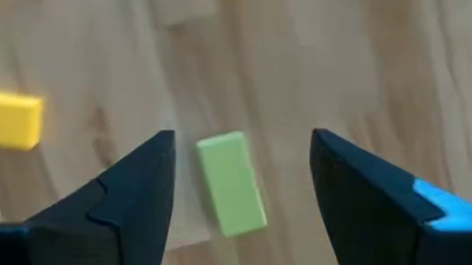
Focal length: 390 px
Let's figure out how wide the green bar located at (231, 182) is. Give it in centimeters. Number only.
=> 3.1
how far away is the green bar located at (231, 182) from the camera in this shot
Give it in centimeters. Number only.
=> 24.2
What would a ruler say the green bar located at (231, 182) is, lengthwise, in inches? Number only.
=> 2.6
